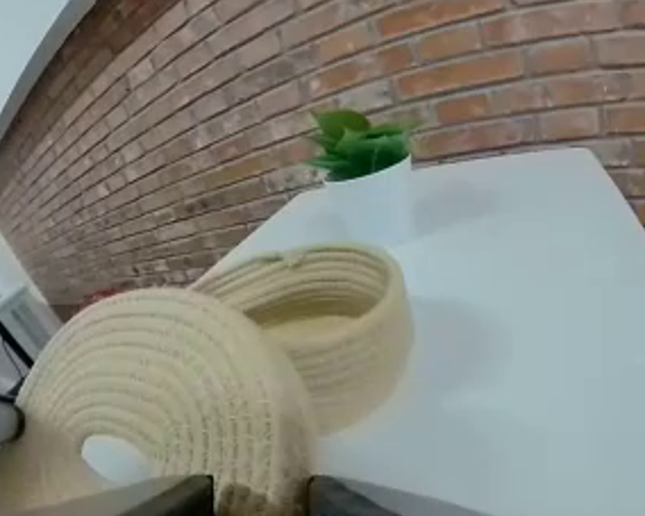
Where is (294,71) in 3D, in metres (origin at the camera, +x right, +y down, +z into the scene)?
(-0.051, -0.405, 0.720)

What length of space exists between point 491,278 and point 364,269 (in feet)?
0.475

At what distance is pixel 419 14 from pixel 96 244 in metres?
1.503

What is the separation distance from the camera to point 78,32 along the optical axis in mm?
835

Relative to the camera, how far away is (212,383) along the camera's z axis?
0.370 ft

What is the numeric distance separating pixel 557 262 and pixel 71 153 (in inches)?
59.52

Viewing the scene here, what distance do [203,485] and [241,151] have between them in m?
0.874

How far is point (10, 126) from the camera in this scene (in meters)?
1.198

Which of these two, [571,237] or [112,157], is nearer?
[571,237]

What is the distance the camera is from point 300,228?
618 mm

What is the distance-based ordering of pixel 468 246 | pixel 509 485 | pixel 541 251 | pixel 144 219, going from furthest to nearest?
pixel 144 219
pixel 468 246
pixel 541 251
pixel 509 485

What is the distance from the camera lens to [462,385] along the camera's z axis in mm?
226

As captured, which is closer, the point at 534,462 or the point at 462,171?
the point at 534,462

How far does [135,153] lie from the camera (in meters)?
1.010

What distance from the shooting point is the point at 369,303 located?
26.6cm

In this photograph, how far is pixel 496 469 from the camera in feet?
0.544

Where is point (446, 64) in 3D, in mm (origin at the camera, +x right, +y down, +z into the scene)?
(234, -358, 611)

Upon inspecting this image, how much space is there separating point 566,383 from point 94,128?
4.455 feet

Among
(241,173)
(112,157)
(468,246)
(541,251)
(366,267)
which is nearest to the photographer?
(366,267)

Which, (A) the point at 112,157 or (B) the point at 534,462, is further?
(A) the point at 112,157

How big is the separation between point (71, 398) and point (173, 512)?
0.106 meters

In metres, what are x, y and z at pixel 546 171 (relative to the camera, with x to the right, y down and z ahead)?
(0.343, -0.138, 0.502)

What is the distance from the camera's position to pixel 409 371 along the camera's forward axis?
0.252m
